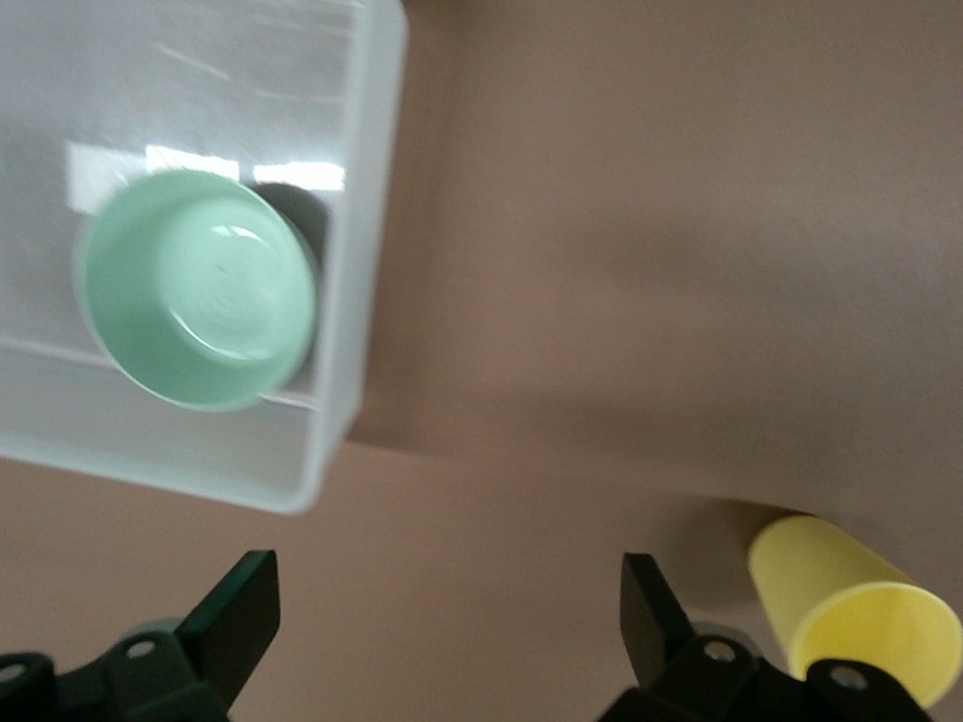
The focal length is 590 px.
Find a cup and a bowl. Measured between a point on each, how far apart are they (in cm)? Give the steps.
Cup: pixel (817, 608), depth ≈ 27.1 cm
Bowl: pixel (196, 277), depth ≈ 33.1 cm
Offset in the image plane ≈ 36.1 cm
Depth offset = 33.1 - 27.1 = 6.0 cm
Distance = √(offset in the image plane² + depth offset²) = √(36.1² + 6.0²) = 36.6 cm
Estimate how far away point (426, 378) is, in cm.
33.6
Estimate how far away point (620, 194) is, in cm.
30.2
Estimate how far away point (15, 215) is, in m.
0.330
